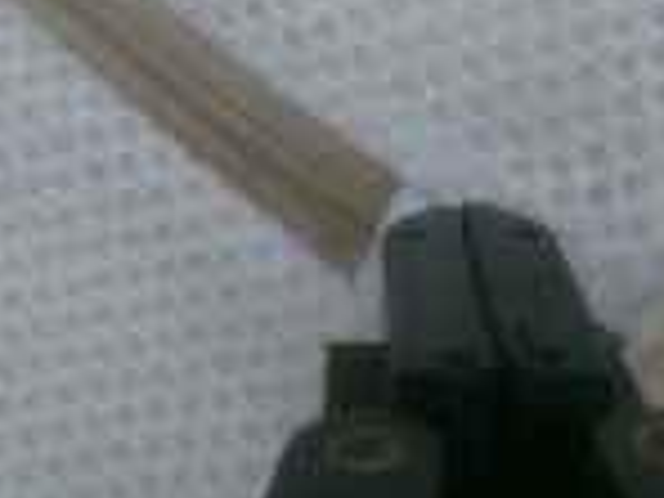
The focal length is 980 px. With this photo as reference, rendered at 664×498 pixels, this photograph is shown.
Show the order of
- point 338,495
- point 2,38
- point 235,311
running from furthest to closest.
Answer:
1. point 2,38
2. point 235,311
3. point 338,495

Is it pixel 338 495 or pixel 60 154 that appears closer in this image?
pixel 338 495

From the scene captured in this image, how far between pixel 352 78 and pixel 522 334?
3.9 cm

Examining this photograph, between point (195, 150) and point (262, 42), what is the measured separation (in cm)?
1.4

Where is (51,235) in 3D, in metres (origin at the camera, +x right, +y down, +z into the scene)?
(-0.034, -0.002, 0.122)

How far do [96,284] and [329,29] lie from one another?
0.137 ft

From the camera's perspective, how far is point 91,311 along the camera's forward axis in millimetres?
120

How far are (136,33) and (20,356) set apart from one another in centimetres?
4.2

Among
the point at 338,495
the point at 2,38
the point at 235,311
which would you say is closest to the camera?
the point at 338,495

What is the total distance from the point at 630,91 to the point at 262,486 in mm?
58

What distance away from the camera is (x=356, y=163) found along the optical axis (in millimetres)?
101

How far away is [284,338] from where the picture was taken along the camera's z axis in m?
0.10

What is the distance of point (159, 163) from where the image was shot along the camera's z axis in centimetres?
11.8

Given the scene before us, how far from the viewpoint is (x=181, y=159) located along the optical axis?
0.11 m

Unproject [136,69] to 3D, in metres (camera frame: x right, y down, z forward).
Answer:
(-0.024, -0.022, 0.121)

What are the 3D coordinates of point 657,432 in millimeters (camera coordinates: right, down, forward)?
(23, 13, 68)

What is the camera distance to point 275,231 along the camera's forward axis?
103 mm

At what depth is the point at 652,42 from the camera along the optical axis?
10.7 centimetres

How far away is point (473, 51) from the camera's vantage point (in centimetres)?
10.2

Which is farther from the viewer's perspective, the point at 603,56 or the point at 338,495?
the point at 603,56

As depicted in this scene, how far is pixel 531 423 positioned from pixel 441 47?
47 millimetres

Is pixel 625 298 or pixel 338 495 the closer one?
pixel 338 495

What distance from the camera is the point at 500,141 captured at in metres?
0.10
